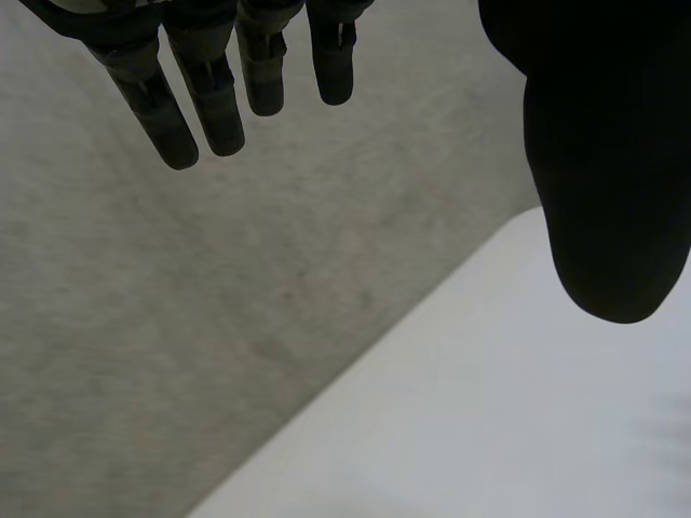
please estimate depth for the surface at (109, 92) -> Roughly 55.6 cm.
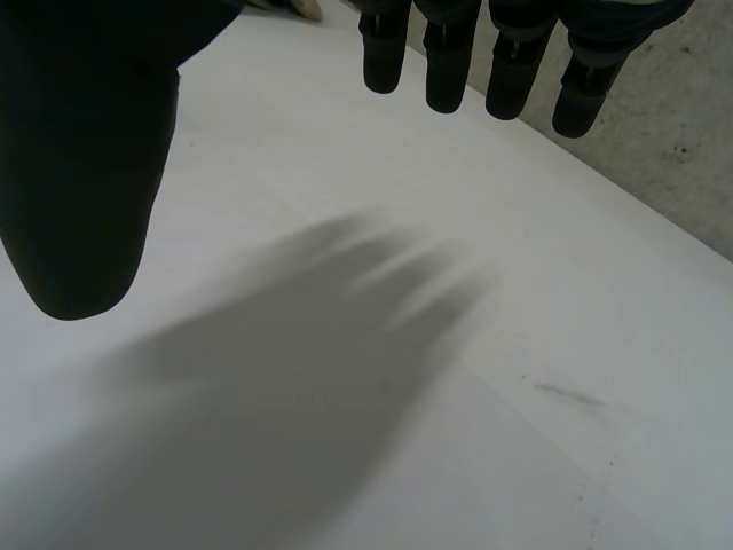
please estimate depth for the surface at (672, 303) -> Roughly 36.9 cm.
